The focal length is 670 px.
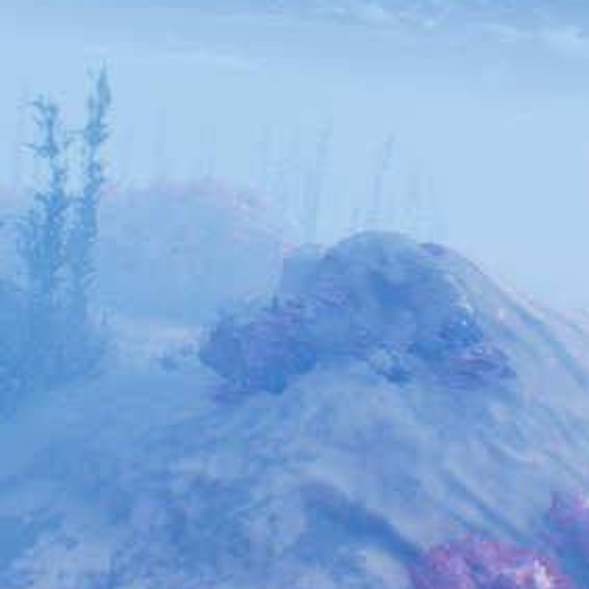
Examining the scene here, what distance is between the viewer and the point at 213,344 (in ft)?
52.1

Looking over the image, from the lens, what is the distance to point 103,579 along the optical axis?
10.3 meters

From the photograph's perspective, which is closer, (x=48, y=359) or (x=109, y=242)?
(x=48, y=359)

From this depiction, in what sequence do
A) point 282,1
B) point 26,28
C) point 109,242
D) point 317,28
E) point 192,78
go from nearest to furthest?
point 109,242 < point 282,1 < point 317,28 < point 26,28 < point 192,78

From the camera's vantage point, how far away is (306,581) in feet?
31.4

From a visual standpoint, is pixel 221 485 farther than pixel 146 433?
No

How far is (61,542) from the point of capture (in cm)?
1113

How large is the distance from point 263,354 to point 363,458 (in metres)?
3.26

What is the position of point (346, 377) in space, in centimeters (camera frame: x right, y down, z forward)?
(99, 156, 1313)

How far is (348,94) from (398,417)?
60.5 metres

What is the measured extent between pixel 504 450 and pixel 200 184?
18207 millimetres

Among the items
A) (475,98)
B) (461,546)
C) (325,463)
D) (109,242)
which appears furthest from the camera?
(475,98)

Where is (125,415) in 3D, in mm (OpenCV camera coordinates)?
(-3641, 2529, 14493)

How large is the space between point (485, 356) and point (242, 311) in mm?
5312

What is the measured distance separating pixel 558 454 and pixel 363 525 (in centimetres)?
426

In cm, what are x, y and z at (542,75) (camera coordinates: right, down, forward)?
(1478, -1321, 3919)

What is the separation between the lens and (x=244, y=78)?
65436 mm

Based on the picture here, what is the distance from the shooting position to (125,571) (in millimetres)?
10348

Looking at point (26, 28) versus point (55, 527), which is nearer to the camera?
point (55, 527)

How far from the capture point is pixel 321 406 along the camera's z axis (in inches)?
487

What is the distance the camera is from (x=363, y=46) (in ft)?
123

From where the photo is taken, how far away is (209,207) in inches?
1041

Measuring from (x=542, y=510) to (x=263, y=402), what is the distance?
513cm
